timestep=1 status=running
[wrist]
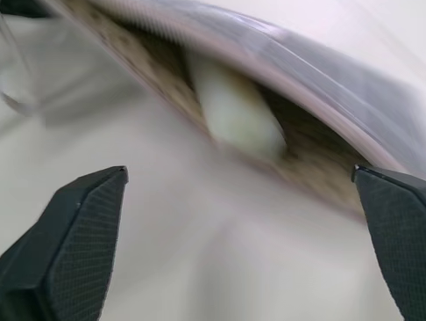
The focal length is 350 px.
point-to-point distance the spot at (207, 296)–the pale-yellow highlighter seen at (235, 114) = 3.2 inches
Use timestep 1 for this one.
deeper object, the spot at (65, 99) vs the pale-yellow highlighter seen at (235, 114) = the spot at (65, 99)
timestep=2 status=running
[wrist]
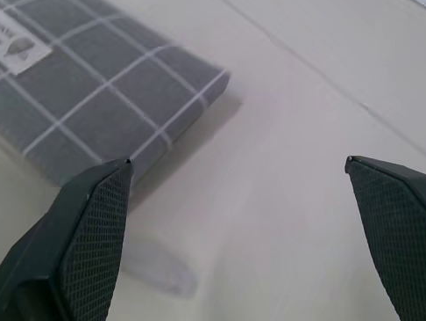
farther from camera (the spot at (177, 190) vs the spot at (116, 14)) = the spot at (116, 14)
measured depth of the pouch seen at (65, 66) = 7.5 inches
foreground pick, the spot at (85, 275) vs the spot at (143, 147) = the spot at (85, 275)
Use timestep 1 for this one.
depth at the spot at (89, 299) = 2.8 inches
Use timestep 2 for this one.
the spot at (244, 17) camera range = 12.3 inches
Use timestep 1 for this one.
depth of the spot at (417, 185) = 3.0 inches
